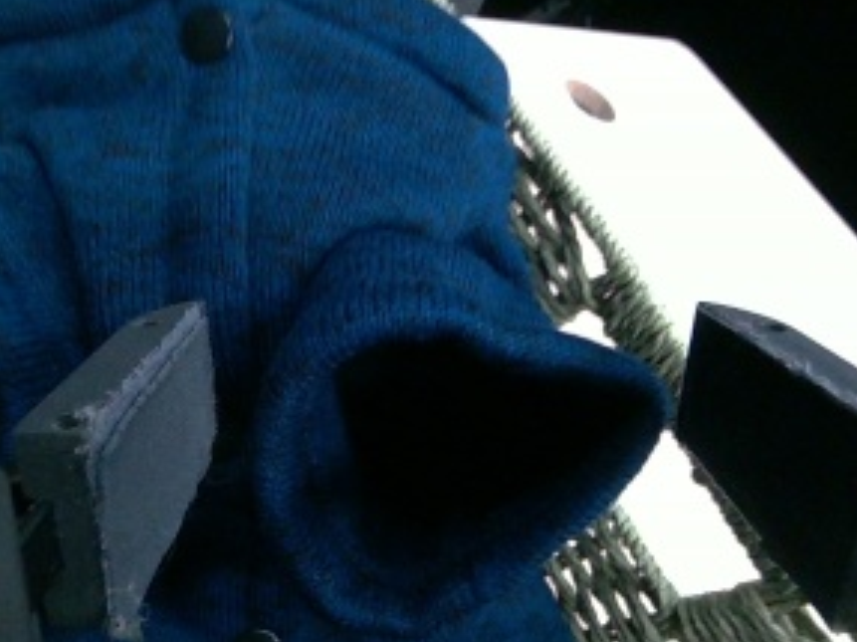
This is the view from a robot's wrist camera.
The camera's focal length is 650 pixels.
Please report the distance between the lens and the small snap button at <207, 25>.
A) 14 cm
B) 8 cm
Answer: A
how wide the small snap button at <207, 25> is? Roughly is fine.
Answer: 1 cm
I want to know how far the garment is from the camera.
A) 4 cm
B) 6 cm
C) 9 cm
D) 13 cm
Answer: D
